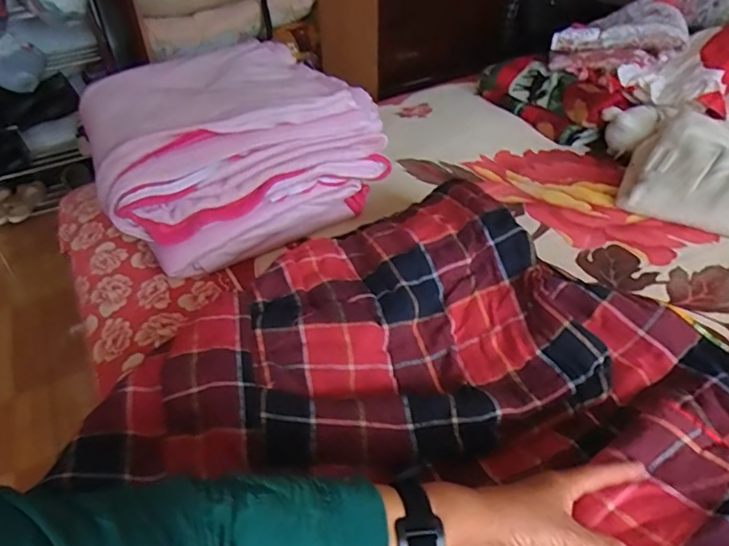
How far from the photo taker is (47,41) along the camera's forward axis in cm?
146.1

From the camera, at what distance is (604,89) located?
1101 millimetres

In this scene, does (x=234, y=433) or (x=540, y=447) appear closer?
(x=234, y=433)

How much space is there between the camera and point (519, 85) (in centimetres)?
122.8

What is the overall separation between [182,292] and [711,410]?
2.241 ft

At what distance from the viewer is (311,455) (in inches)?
19.75

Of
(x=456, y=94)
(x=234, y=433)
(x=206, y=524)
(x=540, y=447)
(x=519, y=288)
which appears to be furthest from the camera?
(x=456, y=94)

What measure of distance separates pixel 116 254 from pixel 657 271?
85.5cm

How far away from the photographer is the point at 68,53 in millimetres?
1559

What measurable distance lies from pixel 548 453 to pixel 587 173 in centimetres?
67.2

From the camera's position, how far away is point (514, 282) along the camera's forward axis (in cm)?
64.6

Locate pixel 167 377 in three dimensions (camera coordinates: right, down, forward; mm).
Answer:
(-214, 113, 538)

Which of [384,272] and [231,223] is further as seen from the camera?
[231,223]

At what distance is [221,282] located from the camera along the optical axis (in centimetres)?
80.1

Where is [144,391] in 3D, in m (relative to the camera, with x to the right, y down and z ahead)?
(-0.235, 0.127, 0.528)

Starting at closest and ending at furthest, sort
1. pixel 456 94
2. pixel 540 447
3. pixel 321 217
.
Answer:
1. pixel 540 447
2. pixel 321 217
3. pixel 456 94

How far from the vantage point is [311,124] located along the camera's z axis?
0.772 metres

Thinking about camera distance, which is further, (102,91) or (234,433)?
(102,91)

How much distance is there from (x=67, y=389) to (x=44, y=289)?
1.739 ft

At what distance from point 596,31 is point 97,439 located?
126.4 cm

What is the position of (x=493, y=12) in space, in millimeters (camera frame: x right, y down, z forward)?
(447, -913, 1841)

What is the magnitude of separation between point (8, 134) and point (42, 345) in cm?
66.7

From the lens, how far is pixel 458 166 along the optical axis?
1.070 metres
